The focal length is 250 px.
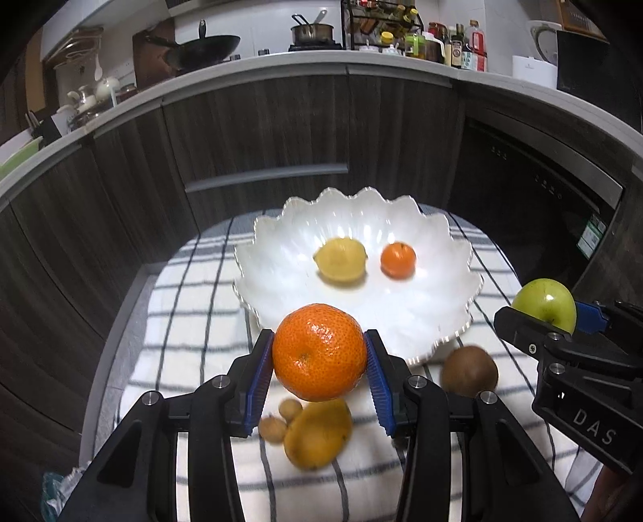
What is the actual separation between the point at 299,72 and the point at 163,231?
0.80 meters

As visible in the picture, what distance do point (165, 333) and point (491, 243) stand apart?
0.55m

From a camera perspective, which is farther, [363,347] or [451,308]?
[451,308]

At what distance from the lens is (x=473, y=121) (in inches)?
21.94

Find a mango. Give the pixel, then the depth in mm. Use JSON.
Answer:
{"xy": [320, 434], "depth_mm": 165}

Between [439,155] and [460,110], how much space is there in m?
0.19

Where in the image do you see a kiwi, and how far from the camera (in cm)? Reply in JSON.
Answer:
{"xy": [468, 372], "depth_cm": 18.1}

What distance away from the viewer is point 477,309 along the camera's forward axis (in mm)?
278

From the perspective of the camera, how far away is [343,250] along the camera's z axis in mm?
285

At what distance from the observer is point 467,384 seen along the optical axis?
0.579 ft

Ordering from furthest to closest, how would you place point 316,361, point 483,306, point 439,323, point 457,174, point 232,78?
point 457,174
point 232,78
point 483,306
point 439,323
point 316,361

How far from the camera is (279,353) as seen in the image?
0.341ft

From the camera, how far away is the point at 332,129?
0.68 metres

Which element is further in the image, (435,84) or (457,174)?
(457,174)

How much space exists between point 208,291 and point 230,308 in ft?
0.17

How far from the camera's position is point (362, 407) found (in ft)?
0.69

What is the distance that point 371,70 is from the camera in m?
0.54

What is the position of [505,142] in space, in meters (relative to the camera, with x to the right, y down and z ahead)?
(0.504, -0.352, 0.452)

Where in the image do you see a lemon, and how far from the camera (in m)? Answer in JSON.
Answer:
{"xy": [340, 259], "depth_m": 0.284}

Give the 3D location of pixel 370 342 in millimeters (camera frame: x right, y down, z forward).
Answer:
(23, 30, 104)

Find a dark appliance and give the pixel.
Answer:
[535, 177]

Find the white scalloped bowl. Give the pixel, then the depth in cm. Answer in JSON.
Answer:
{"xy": [281, 277], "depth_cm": 31.8}

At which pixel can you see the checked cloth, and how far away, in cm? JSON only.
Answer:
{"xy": [193, 321], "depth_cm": 28.6}
